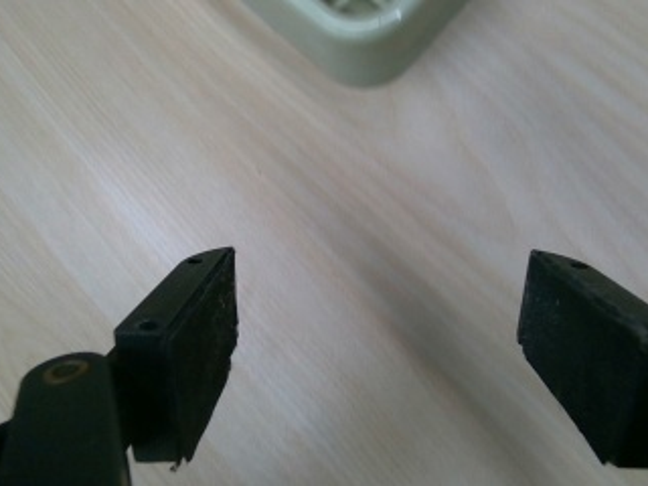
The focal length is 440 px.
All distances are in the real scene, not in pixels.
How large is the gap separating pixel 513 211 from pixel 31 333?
0.190 meters

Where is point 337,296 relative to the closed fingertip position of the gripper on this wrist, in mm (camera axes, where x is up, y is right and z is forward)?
(-13, -7, 47)

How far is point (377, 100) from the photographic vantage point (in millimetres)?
159

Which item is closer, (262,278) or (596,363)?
(596,363)

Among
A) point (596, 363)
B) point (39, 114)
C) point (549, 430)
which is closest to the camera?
point (596, 363)

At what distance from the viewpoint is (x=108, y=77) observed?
0.175 m

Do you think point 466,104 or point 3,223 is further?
point 3,223

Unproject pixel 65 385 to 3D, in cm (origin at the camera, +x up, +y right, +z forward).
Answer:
(-2.0, -3.6, 6.2)

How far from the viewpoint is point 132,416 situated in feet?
0.228

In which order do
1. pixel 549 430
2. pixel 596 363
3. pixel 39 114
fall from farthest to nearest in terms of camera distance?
pixel 39 114 > pixel 549 430 > pixel 596 363

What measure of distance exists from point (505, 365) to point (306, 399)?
71 mm

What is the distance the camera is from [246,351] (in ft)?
0.537

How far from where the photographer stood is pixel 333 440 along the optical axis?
0.158 metres

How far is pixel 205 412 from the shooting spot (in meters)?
0.081

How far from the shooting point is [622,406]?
0.068 metres

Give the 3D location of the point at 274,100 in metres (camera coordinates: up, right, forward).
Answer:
(0.053, -0.018, 0.165)

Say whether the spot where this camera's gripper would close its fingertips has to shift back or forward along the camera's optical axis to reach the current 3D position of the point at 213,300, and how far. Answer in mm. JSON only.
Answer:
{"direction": "back", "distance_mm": 28}

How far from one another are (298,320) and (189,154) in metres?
0.075

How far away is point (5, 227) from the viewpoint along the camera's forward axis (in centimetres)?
18.0

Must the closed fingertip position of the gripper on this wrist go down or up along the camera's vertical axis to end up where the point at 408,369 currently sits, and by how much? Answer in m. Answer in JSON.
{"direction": "down", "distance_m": 0.038}

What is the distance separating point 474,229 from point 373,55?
6.8 centimetres

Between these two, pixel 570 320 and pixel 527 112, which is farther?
pixel 527 112

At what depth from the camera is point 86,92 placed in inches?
6.95

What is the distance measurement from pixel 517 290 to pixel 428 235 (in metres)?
0.036

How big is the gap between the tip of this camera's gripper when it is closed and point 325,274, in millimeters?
50

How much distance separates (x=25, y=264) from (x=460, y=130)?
17.6cm

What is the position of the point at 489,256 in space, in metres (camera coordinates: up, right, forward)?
(-0.005, 0.058, 0.152)
